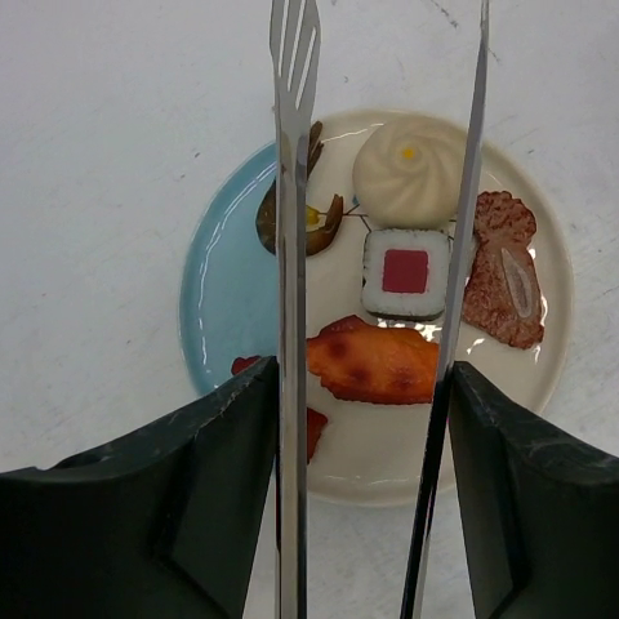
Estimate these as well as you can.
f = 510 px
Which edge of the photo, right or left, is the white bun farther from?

left

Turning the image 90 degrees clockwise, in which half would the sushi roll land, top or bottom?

bottom

